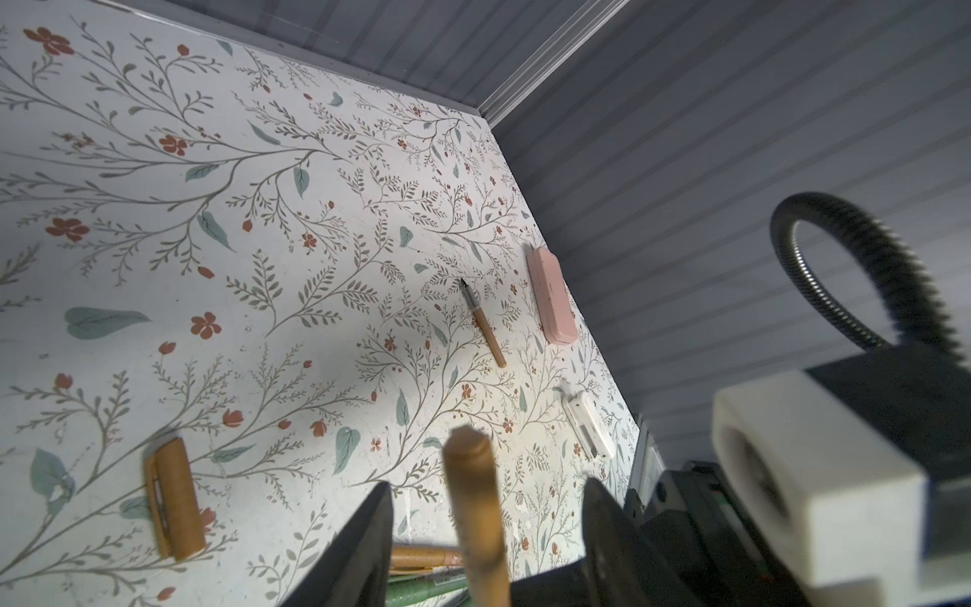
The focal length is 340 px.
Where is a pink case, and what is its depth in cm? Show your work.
Position in the image: (558, 319)
Edges: (538, 249), (564, 344)
Apparent size = √((564 - 538)² + (344 - 249)²) = 98 px
True size ≈ 16.4 cm
Depth = focal length × true size / apparent size = 340 × 16.4 / 98 = 56.9 cm
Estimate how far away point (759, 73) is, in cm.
53.5
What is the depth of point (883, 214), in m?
0.511
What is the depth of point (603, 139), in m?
0.667
